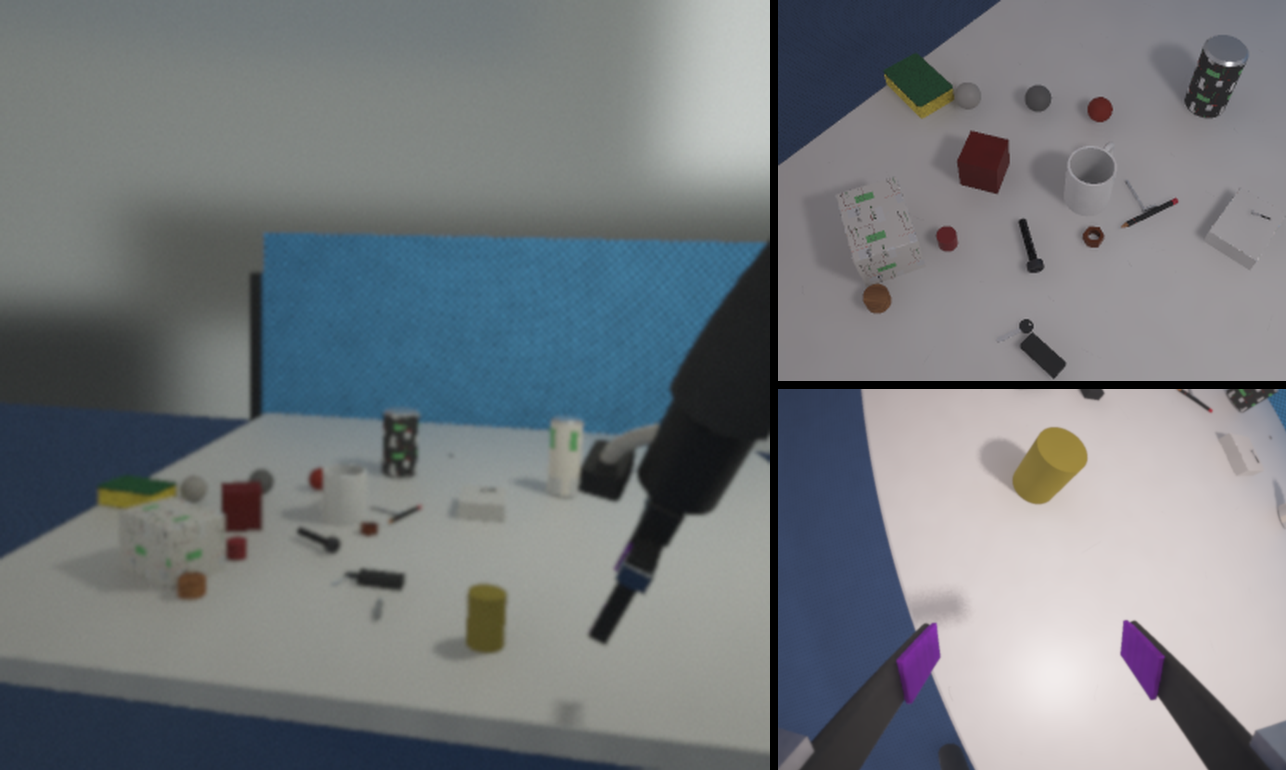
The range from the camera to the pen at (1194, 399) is 395 mm.
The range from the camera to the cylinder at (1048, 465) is 189 mm.
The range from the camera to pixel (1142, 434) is 317 mm.
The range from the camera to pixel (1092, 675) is 233 mm.
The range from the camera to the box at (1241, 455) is 375 mm.
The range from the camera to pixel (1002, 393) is 255 mm.
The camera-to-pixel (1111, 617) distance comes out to 250 mm.
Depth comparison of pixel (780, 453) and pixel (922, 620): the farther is pixel (780, 453).
